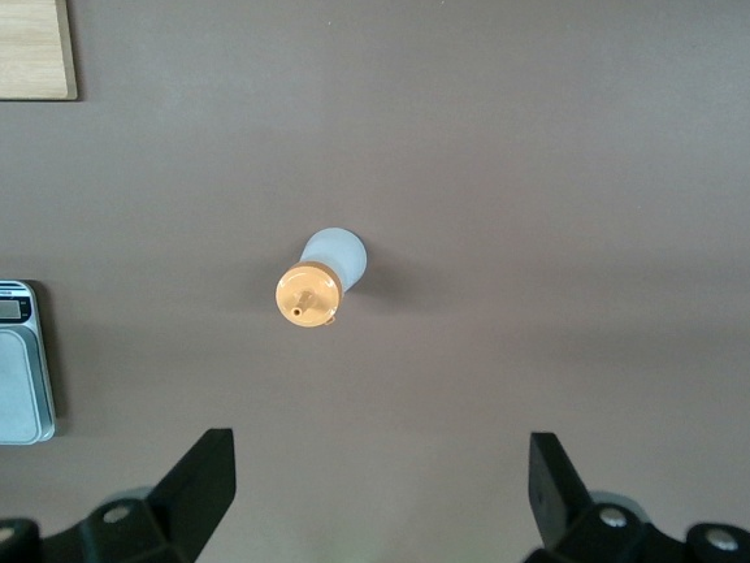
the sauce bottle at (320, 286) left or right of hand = left
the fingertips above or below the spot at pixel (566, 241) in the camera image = below
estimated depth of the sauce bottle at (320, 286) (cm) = 41
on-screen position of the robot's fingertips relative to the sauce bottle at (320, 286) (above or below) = below
